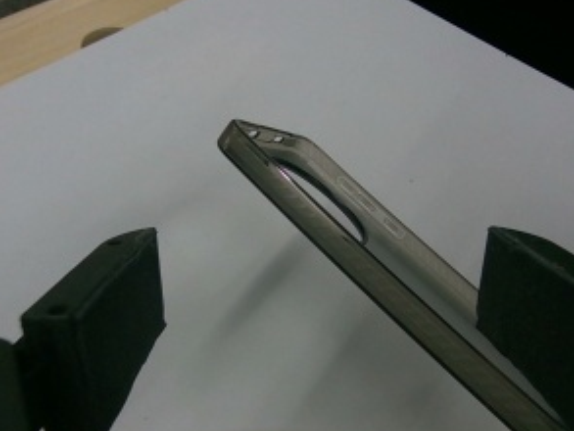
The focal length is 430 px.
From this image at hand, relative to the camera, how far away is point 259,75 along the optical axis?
33.9cm

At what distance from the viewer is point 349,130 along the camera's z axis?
1.048 ft

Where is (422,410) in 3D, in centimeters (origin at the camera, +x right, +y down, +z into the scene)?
(6.9, 10.0, 21.5)

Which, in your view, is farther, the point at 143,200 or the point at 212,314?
the point at 143,200

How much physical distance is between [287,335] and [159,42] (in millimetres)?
257

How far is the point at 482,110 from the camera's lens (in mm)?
354

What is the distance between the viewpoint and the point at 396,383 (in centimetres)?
22.1

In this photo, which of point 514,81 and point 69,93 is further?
point 514,81

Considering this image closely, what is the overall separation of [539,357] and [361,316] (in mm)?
159

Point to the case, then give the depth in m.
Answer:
[382,271], 0.128 m

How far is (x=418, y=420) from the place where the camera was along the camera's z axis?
8.35 inches

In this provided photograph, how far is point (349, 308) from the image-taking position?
0.24m

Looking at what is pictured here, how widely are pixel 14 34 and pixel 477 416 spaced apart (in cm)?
43.7

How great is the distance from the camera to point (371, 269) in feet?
0.42

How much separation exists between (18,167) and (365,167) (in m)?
0.22

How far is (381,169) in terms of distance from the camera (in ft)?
0.99

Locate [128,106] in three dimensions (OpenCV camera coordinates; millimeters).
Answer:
(-112, -77, 300)
